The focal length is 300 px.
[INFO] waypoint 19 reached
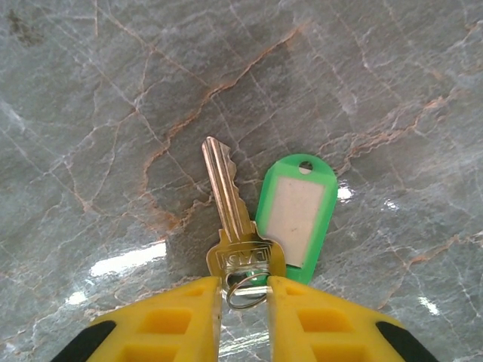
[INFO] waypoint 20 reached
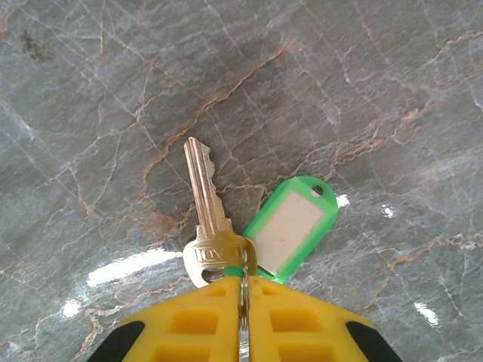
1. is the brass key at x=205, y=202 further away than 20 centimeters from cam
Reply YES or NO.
NO.
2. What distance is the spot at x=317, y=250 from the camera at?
10.4 centimeters.
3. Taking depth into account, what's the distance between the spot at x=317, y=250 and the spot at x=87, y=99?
8.8 centimeters.
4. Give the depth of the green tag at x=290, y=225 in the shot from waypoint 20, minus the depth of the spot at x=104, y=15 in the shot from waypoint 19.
2.1 centimeters.
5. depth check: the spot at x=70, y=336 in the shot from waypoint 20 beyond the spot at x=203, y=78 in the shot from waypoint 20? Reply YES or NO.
YES.
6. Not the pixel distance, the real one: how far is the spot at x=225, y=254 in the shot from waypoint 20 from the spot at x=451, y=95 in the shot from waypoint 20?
8.5 centimeters.
